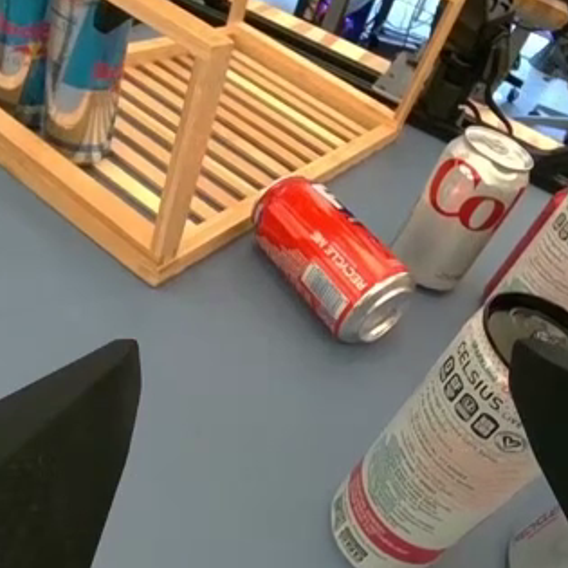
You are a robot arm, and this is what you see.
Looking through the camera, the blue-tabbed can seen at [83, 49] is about 36.8 cm away.
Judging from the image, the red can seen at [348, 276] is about 12.1 cm long.
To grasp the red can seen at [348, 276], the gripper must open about 5.9 cm.
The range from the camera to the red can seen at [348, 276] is 35.0 cm.
